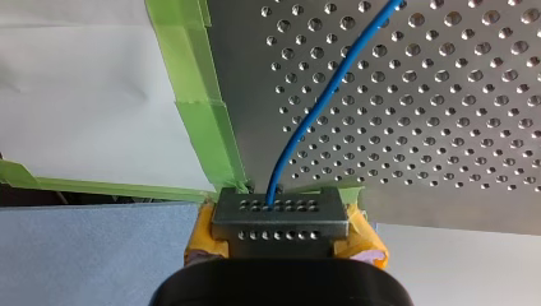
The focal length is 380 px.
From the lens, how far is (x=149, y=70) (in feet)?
0.999

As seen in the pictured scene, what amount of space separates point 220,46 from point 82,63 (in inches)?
4.97

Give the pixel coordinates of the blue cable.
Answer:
[318,103]

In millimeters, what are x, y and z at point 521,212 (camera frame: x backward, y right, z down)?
(-341, 220, 43)

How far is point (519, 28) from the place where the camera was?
223mm

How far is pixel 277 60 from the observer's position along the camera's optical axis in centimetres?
27.2

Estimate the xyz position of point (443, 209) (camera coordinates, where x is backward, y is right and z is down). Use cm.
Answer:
(-36.0, 16.0, 4.3)

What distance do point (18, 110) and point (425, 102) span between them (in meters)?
0.378

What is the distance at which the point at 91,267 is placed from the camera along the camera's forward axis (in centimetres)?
51.9

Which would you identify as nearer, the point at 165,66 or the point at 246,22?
the point at 246,22

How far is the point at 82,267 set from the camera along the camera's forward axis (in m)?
0.520

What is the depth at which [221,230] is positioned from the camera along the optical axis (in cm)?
11.7

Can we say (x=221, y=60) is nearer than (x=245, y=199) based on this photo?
No

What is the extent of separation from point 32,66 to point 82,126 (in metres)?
0.069

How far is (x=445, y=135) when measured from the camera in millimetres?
294

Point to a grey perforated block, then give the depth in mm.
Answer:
(278, 221), 115 mm

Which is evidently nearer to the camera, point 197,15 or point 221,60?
point 197,15

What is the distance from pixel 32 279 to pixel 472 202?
0.562 meters

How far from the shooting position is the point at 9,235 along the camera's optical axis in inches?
19.32
